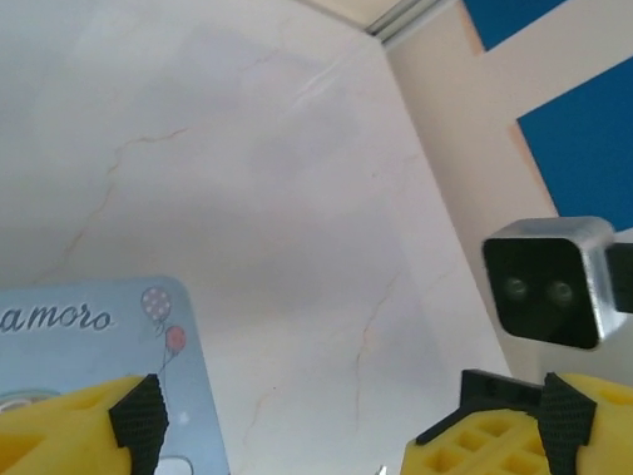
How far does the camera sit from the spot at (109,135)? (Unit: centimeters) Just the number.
35.3

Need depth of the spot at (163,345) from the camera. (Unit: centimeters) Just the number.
24.2

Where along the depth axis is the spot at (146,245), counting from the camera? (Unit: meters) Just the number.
0.342

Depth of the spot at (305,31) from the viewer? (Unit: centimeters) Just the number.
60.2

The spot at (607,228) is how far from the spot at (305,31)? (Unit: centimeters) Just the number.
52.3

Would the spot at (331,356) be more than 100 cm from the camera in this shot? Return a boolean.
False

